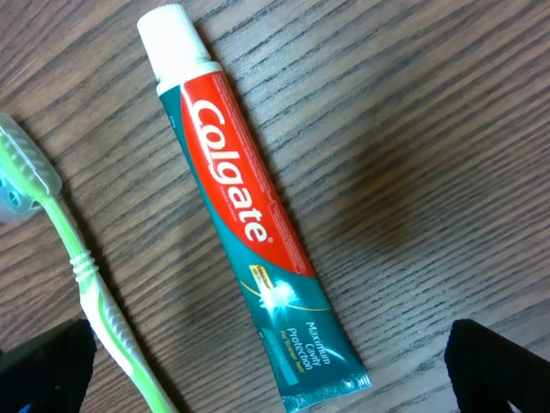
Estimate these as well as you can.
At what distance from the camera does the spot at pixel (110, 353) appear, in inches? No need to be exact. Depth: 6 in.
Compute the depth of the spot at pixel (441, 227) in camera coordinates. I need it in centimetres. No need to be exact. 13 cm.
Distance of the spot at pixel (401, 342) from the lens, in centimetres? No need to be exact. The spot at pixel (401, 342) sits about 14 cm away.
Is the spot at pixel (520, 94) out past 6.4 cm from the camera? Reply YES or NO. YES.
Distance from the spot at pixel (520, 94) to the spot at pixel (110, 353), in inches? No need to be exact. Estimated: 7 in.
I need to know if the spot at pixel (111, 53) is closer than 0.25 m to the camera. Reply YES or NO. YES.
